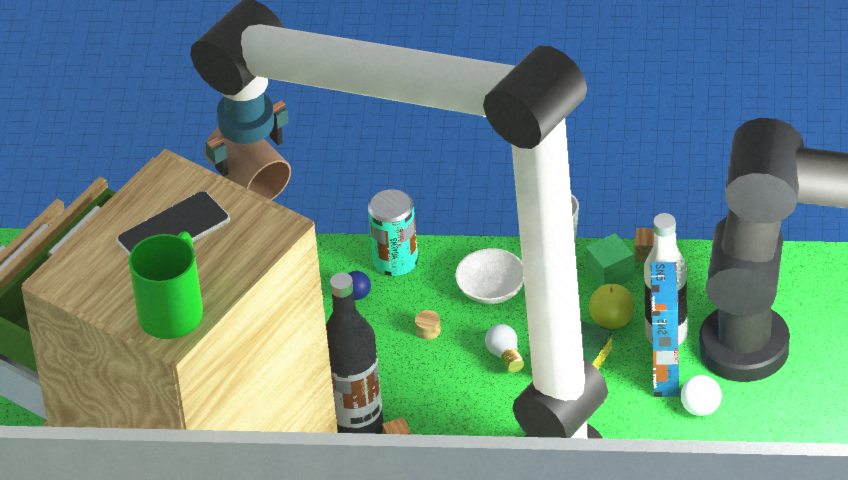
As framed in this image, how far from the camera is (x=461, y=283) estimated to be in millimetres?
5589

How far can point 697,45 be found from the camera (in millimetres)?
6817

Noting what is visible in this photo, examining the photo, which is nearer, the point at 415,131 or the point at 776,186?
the point at 776,186

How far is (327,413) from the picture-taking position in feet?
17.363

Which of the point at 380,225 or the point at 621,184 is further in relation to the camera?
the point at 621,184

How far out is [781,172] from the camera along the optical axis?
5.163m

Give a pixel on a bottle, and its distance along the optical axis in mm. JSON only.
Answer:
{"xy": [353, 363], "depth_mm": 5285}

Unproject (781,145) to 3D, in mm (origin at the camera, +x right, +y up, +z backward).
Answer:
(481, 127, -5195)

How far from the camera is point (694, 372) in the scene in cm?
546.9

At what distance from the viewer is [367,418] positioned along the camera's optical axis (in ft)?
17.633

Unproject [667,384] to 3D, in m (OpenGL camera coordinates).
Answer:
(0.342, -0.203, -5.421)

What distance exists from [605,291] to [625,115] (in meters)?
1.239

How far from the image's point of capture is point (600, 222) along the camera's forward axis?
653.4 centimetres

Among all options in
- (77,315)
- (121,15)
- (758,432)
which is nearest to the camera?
(77,315)

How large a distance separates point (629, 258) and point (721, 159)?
3.572 feet

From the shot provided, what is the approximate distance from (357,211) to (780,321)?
1277 millimetres

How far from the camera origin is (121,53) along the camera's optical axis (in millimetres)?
6888

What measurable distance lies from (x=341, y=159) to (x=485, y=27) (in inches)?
15.94

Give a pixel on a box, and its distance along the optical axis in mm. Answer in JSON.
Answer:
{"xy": [665, 329], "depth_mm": 5338}
